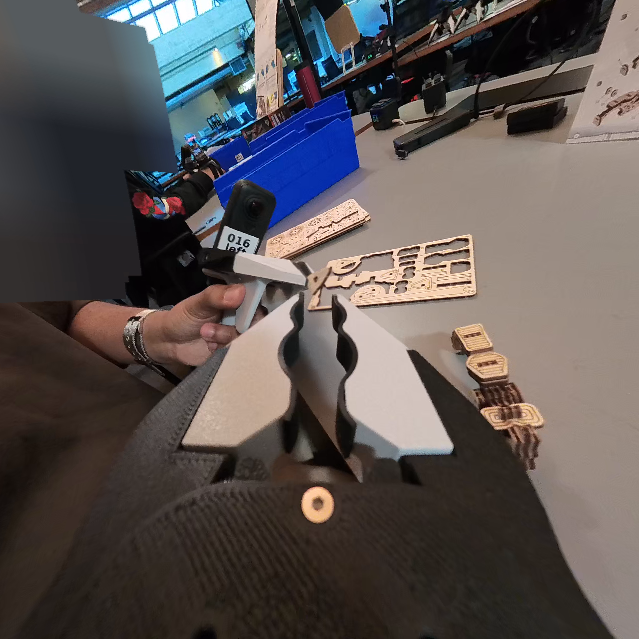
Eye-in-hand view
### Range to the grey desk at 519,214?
About 10.6 inches.

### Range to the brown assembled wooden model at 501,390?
About 5.4 inches.

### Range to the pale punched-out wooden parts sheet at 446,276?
About 9.8 inches.

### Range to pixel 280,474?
About 7.3 inches.

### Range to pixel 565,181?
About 10.8 inches.

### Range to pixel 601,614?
About 3.9 inches.

